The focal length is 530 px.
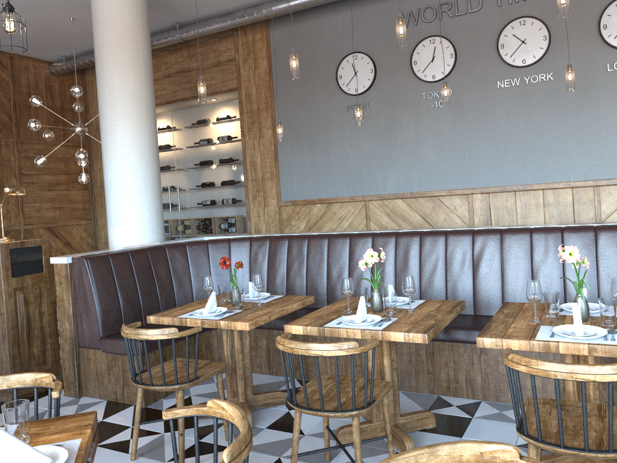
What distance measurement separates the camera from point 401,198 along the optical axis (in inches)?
266

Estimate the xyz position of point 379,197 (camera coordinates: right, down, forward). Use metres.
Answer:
(0.90, -0.14, 6.82)

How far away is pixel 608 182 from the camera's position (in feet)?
18.3

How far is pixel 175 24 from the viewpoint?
7546 mm

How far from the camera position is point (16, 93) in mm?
8379

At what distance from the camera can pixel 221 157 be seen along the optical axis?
8.15 metres

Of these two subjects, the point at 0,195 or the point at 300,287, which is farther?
the point at 0,195

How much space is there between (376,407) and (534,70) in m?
4.40

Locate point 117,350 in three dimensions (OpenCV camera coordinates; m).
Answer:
(-1.48, 1.10, 4.12)

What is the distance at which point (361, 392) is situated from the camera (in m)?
2.74

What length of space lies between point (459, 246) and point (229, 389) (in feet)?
6.78

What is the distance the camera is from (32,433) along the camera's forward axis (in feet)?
5.87

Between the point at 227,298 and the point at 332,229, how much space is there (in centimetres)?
349

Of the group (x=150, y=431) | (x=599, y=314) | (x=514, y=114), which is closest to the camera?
(x=599, y=314)

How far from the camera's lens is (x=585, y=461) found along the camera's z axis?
272 cm

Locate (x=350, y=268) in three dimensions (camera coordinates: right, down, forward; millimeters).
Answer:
(372, 523, 4671)

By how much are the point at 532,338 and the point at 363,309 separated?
3.01ft

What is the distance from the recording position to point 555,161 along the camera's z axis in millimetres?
5888

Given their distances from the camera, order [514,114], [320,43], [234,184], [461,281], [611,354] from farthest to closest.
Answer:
[234,184] > [320,43] > [514,114] > [461,281] > [611,354]

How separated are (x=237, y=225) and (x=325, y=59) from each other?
2.76 metres

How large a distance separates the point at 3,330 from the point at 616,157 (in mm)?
6056

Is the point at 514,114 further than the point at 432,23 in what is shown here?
No
